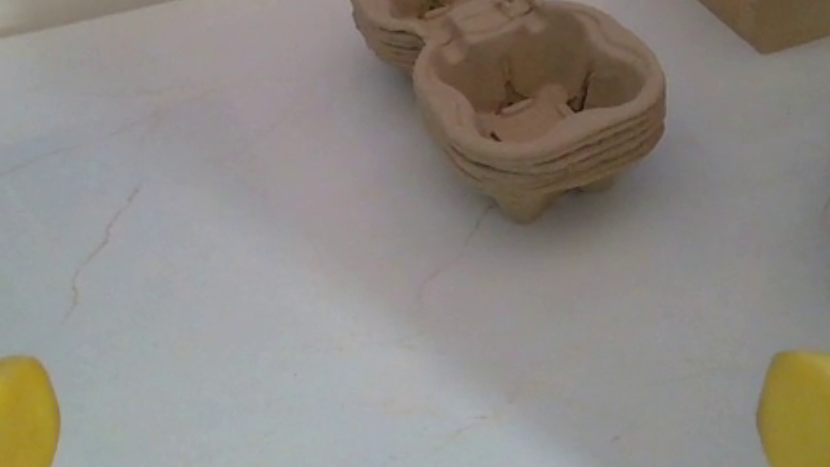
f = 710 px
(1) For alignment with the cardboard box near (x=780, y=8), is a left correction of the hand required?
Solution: no
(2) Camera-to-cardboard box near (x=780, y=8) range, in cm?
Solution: ~39.6cm
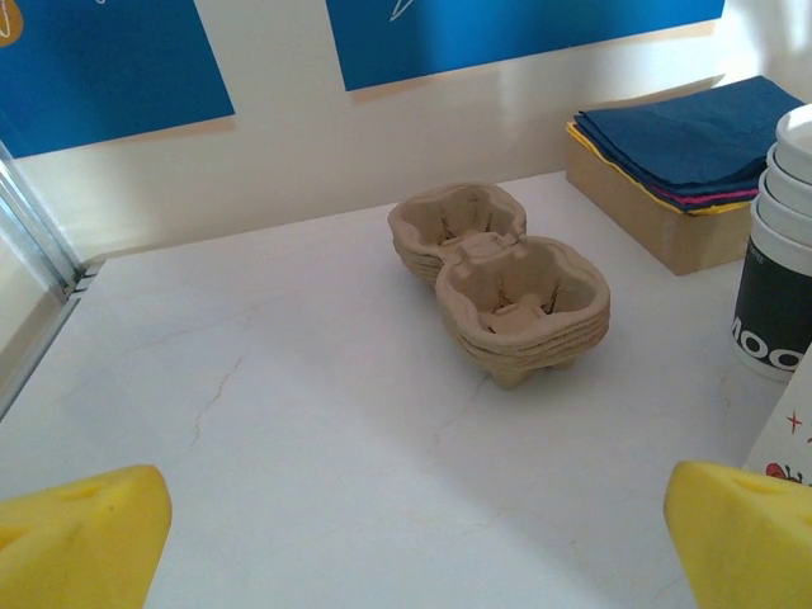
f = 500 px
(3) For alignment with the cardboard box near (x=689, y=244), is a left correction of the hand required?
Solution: no
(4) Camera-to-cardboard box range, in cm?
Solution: ~40.3cm
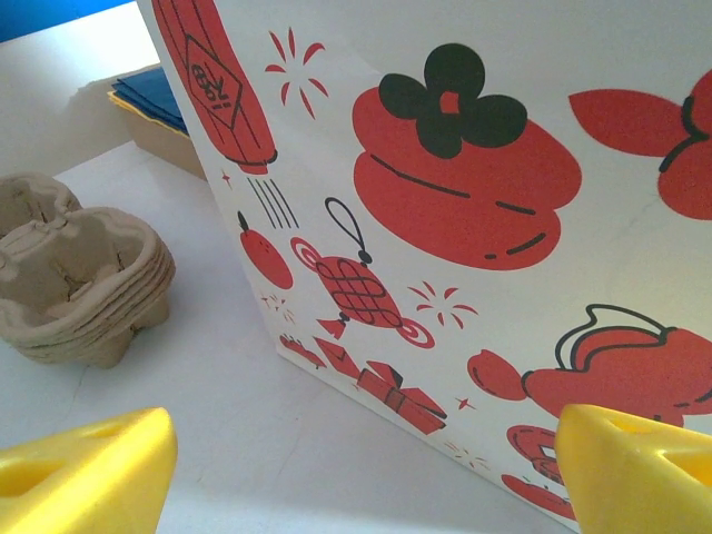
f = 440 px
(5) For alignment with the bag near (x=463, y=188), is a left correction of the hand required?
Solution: no
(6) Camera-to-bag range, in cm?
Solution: ~11.5cm
